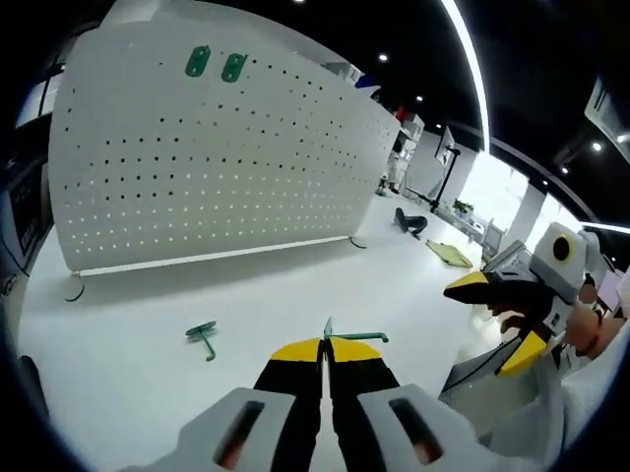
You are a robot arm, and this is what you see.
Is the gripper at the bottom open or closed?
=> The gripper's yellow-tipped fingers are closed together.
Is it more than 170 millimetres from the camera to the white perforated mounting plate near (x=217, y=167)?
=> Yes.
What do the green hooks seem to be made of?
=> They seem to be made of plastic.
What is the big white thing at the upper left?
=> It is a white pegboard with rows of small holes.
